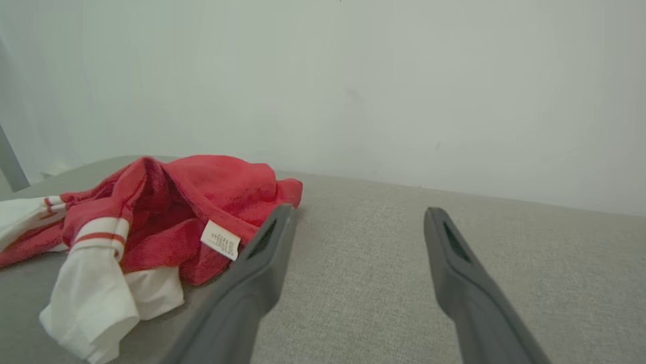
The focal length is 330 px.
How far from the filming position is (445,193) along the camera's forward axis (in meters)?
0.383

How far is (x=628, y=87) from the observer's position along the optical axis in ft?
1.320

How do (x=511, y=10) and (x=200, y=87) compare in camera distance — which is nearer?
(x=511, y=10)

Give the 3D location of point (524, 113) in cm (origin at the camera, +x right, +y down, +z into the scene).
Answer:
(31.4, -10.7, 47.6)

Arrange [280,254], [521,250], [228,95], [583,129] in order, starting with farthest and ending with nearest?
[228,95] > [583,129] > [521,250] > [280,254]

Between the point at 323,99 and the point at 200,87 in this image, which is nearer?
the point at 323,99

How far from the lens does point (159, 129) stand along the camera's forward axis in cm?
83.0

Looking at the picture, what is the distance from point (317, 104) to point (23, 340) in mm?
497

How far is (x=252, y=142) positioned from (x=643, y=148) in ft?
2.282

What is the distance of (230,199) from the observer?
25.9 cm

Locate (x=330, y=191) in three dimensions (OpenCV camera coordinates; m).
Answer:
(0.009, 0.012, 0.397)

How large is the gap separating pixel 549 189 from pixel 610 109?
0.151 meters

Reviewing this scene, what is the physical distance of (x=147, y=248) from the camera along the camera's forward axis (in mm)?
228

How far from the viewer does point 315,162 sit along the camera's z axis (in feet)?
2.234

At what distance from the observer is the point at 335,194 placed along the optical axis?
1.277ft

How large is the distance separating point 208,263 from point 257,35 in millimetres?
491

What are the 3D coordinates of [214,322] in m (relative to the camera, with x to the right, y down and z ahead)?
(-0.022, 0.029, 0.071)

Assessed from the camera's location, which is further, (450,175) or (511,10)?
(450,175)

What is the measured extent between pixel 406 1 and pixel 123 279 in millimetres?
498

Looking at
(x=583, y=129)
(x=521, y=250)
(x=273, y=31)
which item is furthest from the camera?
(x=273, y=31)

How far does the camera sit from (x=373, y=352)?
0.199 m

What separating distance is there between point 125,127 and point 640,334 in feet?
3.340

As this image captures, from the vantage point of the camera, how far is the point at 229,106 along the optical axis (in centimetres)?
71.1
